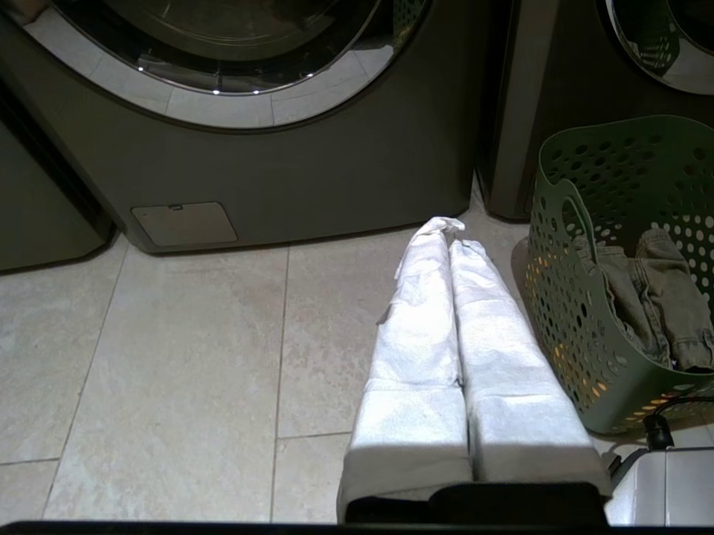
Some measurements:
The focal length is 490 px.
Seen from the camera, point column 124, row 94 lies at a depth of 64.7 cm.
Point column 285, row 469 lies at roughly 69.3 cm from the camera.
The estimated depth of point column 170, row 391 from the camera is 79.1 cm.
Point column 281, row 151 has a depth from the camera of 72.2 cm.
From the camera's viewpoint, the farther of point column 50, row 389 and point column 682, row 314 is point column 50, row 389.
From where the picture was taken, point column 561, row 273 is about 59.2 cm away.
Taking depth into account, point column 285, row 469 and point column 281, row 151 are 45.7 cm apart.
